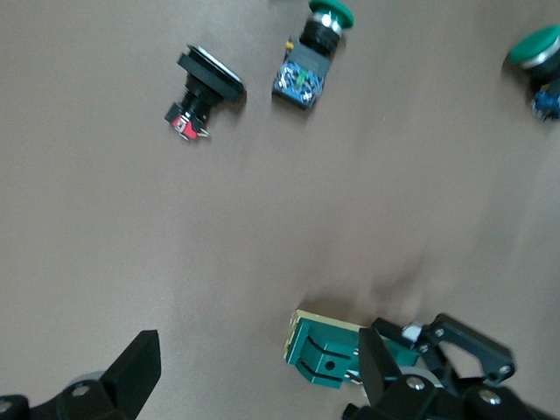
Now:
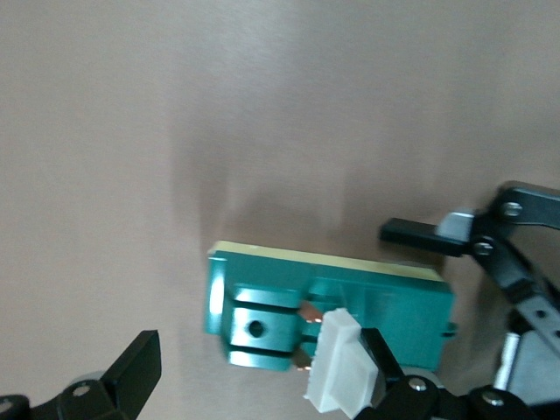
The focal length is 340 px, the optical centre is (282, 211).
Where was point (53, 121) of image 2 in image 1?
[214, 228]
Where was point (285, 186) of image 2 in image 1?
[339, 284]
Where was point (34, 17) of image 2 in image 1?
[222, 171]
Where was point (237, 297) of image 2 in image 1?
[324, 348]
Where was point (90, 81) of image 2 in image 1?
[244, 211]
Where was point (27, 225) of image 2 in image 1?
[176, 285]
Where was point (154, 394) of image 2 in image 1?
[229, 399]
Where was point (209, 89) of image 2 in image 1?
[311, 228]
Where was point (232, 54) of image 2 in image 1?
[328, 213]
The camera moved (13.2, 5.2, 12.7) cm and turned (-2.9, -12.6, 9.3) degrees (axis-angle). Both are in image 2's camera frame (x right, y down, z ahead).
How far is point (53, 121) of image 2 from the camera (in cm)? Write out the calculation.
Same point in image 1: (214, 228)
Lens distortion: small
Corrected for the turn = (214, 228) rotated by (2.9, 12.6, -9.3) degrees = (292, 215)
Shift in x = 292 − 53 = 239 px
Pixels from centre = 292 − 282 = 10 px
Depth = (focal length × move right − pixels from centre × move ahead) / shift = (340 × 13.2 − 10 × 12.7) / 239 = (4488 − 127) / 239 = 4361 / 239 = 18.2 cm
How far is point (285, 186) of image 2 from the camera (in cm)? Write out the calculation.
Same point in image 1: (339, 284)
Lens distortion: small
Corrected for the turn = (339, 284) rotated by (2.9, 12.6, -9.3) degrees = (430, 253)
Shift in x = 430 − 285 = 145 px
Pixels from centre = 430 − 282 = 148 px
Depth = (focal length × move right − pixels from centre × move ahead) / shift = (340 × 13.2 − 148 × 12.7) / 145 = (4488 − 1879.6) / 145 = 2608.4 / 145 = 18.0 cm
